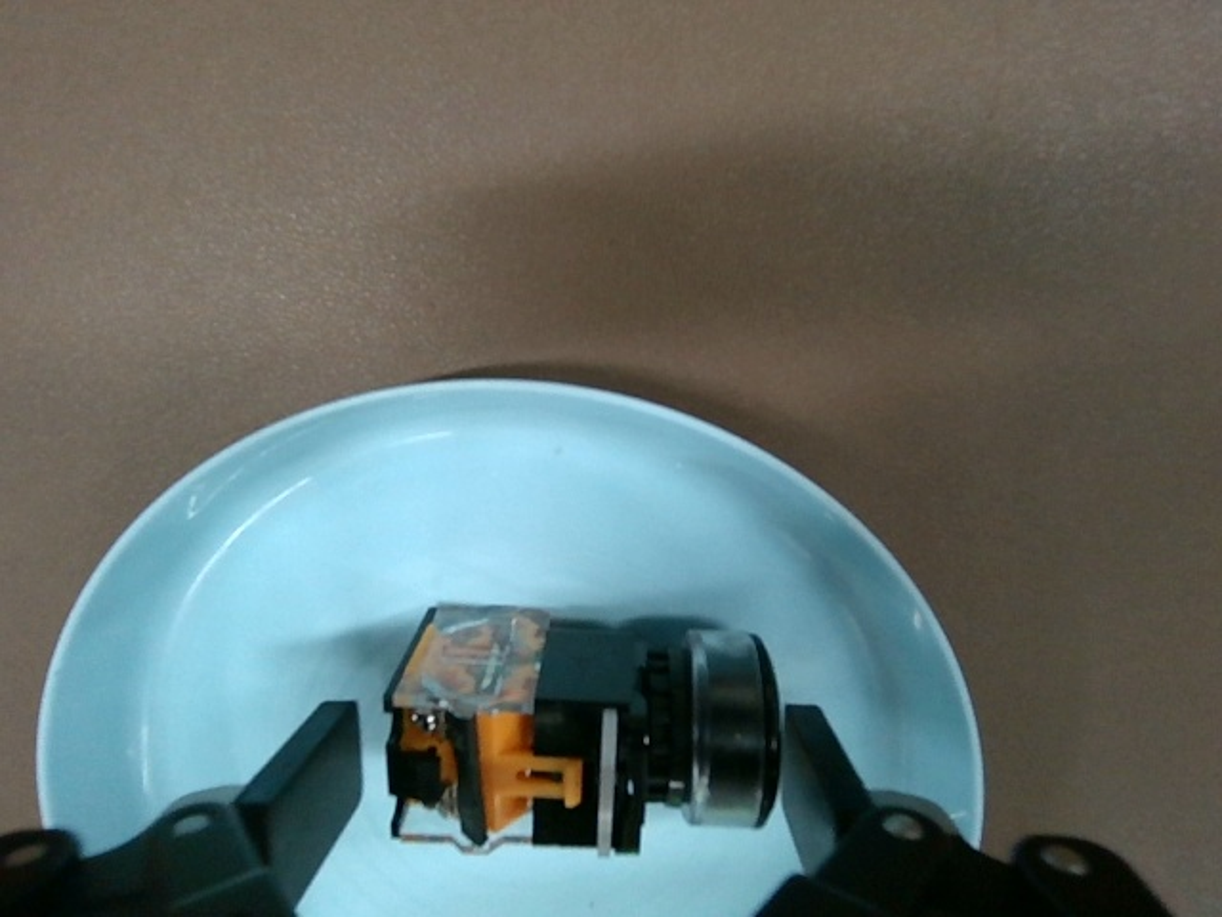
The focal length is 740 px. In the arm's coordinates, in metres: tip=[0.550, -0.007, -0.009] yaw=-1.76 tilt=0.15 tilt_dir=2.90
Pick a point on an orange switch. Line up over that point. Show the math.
Orange switch: at (575, 736)
Going straight down, the gripper lands at: (570, 746)
Offset right in the picture ≈ 0.004 m
Offset up in the picture ≈ 0.028 m
Picture right, in the arm's axes = (cos(yaw), sin(yaw)) = (cos(-1.76), sin(-1.76)) = (-0.188, -0.982)
Picture up, in the arm's axes = (-sin(yaw), cos(yaw)) = (0.982, -0.188)
Move = offset right * picture right + offset up * picture up = 0.004 * (-0.188, -0.982) + 0.028 * (0.982, -0.188) = (0.027, -0.009) m
Target = tip + move = (0.550, -0.007) + (0.027, -0.009) = (0.577, -0.016) m
Length of the move = sqrt(0.027^2 + (-0.009)^2) = 0.028 m
Lined up to begin with (within 0.02 m)? 0.028 >= 0.02, so no
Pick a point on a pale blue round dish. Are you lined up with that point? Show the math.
Pale blue round dish: at (231, 574)
Going straight down, the gripper lands at: (570, 746)
Offset right in the picture ≈ -0.065 m
Offset up in the picture ≈ 0.046 m
Picture right, in the arm's axes = (cos(yaw), sin(yaw)) = (cos(-1.76), sin(-1.76)) = (-0.188, -0.982)
Picture up, in the arm's axes = (-sin(yaw), cos(yaw)) = (0.982, -0.188)
Move = offset right * picture right + offset up * picture up = -0.065 * (-0.188, -0.982) + 0.046 * (0.982, -0.188) = (0.057, 0.055) m
Target = tip + move = (0.550, -0.007) + (0.057, 0.055) = (0.607, 0.048) m
Length of the move = sqrt(0.057^2 + 0.055^2) = 0.079 m
Lined up (within 0.02 m)? 0.079 >= 0.02, so no
